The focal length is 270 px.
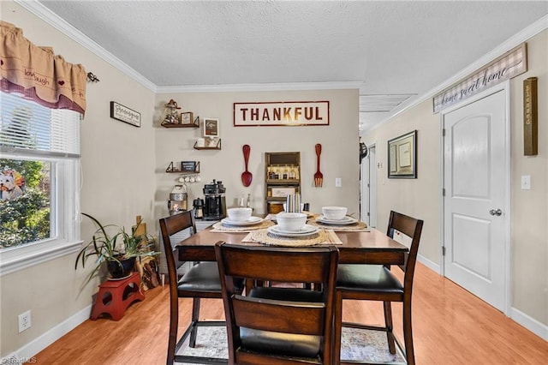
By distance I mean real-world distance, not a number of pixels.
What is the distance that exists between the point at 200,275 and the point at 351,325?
1.03 metres

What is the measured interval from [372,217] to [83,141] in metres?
5.30

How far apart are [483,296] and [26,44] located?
404 cm

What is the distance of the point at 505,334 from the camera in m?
2.03

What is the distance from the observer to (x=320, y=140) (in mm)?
3305

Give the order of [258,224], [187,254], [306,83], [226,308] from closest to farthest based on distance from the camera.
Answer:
[226,308], [187,254], [258,224], [306,83]

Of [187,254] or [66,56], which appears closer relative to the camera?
[187,254]

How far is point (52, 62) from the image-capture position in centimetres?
179

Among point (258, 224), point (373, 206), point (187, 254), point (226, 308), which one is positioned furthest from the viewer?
point (373, 206)

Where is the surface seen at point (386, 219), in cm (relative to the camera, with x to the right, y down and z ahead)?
(199, 66, 485)

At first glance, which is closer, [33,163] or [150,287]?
[33,163]

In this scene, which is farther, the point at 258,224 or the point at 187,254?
the point at 258,224

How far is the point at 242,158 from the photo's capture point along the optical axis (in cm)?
337

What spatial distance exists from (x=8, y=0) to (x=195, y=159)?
2.03 meters

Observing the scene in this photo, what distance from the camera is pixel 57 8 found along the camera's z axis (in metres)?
1.85

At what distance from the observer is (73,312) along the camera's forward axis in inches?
82.6

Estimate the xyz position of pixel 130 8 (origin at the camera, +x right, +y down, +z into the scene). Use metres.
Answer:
(-0.95, -1.16, 1.82)

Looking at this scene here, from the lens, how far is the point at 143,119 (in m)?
3.16

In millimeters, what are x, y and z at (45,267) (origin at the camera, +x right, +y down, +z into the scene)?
(-1547, 578, 1863)

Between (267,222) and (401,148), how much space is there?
3.36 m

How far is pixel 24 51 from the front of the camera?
1605 millimetres

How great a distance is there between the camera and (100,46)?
7.72 feet

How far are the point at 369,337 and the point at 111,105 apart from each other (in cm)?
292
